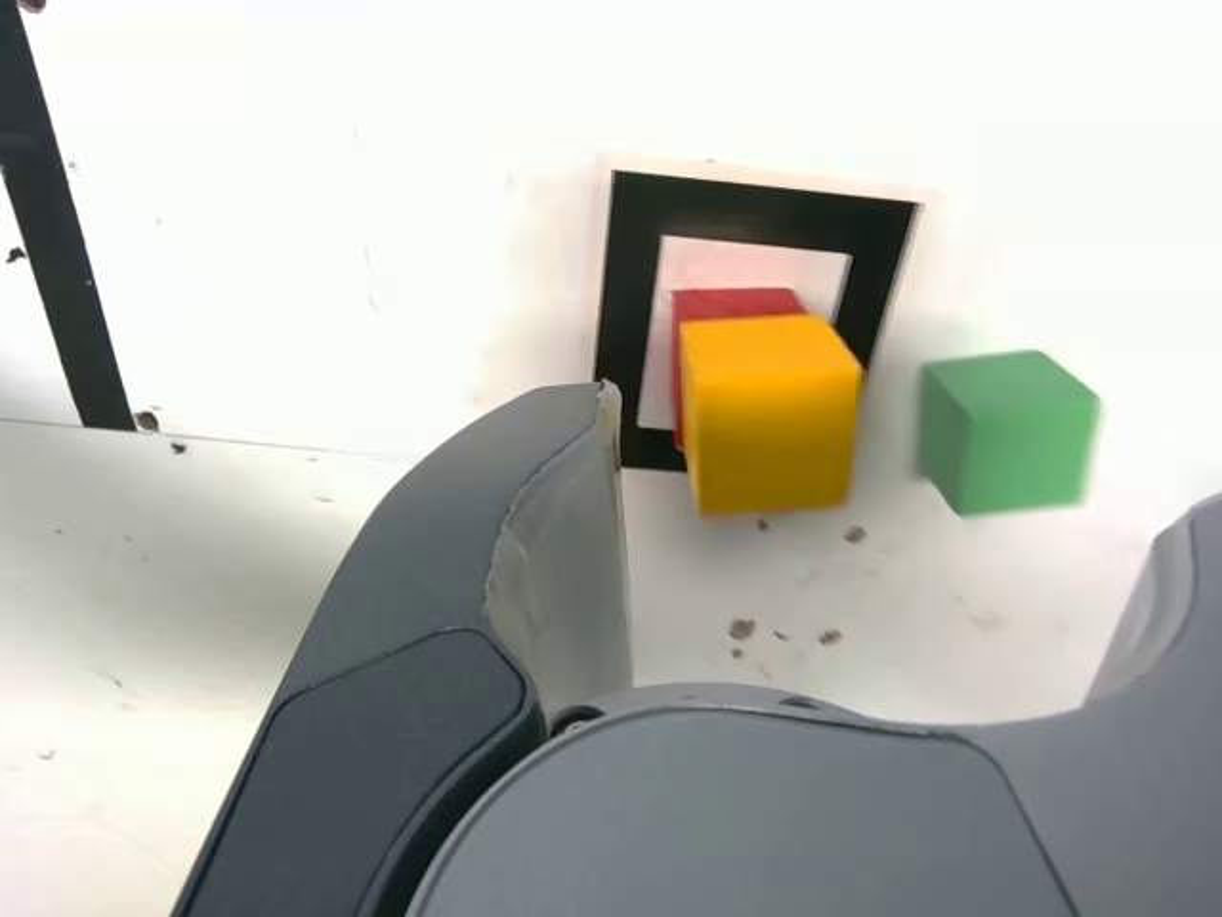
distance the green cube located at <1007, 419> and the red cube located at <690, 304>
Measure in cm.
10.4
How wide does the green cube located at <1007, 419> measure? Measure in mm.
56
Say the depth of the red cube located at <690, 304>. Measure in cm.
24.0
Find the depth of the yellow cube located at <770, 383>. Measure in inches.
7.0
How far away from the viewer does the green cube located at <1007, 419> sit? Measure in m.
0.228
